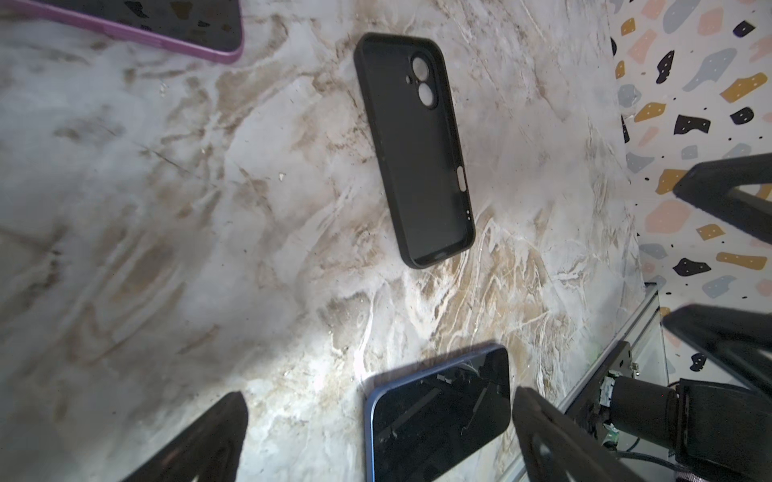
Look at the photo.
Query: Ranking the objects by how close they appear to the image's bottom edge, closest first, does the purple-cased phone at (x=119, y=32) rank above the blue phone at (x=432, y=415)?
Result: no
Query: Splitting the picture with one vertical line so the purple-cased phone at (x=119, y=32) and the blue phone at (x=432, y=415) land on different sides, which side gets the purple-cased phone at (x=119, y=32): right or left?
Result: left
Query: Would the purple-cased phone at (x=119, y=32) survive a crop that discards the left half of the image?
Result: no
